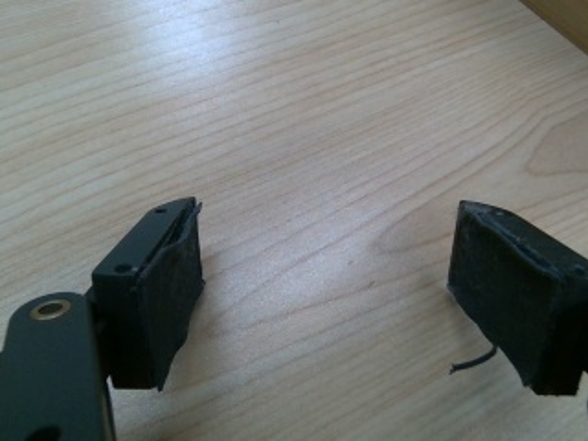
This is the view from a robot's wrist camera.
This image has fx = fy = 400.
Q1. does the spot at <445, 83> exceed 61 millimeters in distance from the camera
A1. Yes.

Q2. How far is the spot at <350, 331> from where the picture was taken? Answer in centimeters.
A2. Approx. 10.1 centimeters.

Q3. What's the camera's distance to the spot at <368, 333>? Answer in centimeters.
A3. Approx. 10.1 centimeters.

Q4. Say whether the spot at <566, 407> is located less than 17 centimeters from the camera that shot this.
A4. Yes.

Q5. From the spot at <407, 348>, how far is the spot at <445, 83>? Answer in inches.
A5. Approx. 3.8 inches.

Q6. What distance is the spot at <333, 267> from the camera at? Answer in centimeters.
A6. Approx. 10.9 centimeters.

